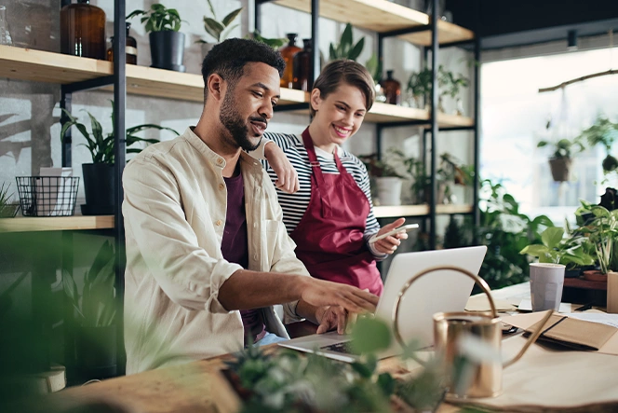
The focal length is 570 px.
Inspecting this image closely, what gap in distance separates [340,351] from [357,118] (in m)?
1.42

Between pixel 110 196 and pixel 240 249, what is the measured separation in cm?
68

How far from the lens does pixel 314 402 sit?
473 millimetres

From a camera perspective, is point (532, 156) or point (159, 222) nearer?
point (159, 222)

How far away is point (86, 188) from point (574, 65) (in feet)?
11.4

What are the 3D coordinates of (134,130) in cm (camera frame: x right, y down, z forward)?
(-65, -28, 213)

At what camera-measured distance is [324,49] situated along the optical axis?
135 inches

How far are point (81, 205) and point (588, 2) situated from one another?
11.0 feet

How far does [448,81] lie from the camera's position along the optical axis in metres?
3.81

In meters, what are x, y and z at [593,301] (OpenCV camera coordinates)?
(0.86, 0.29, 1.72)

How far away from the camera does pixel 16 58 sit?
1.80 meters

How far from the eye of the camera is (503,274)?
3.72 m

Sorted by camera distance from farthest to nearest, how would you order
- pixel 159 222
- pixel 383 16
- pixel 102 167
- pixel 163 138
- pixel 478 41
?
pixel 478 41
pixel 383 16
pixel 163 138
pixel 102 167
pixel 159 222

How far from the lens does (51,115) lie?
223cm

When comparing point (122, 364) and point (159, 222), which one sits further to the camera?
point (122, 364)

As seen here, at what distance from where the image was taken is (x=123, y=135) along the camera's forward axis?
204cm

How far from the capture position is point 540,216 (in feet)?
11.9

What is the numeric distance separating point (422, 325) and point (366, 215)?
1320 millimetres

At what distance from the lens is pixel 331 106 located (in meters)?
2.29

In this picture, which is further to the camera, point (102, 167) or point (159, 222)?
point (102, 167)

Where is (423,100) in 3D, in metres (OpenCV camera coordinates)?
(0.76, -0.70, 3.76)

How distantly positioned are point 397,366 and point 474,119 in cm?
337

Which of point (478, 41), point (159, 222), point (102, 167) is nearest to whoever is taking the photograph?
point (159, 222)
